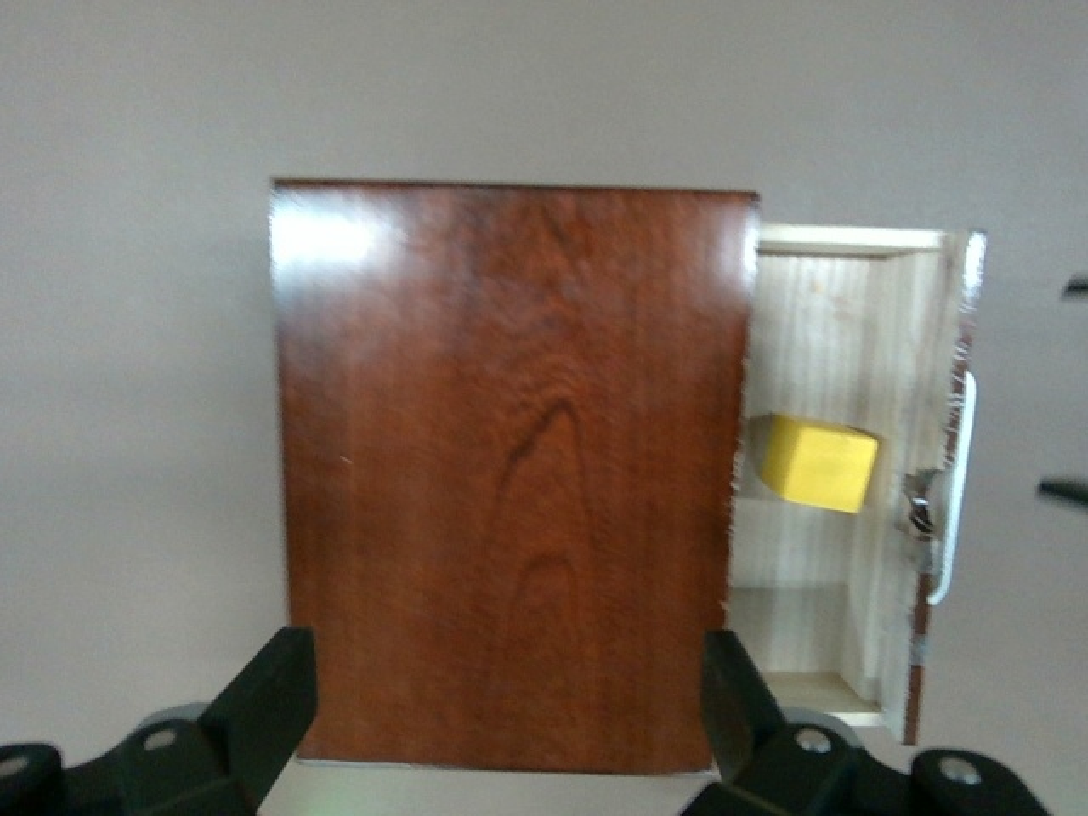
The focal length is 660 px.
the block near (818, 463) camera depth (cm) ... 41
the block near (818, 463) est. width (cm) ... 6
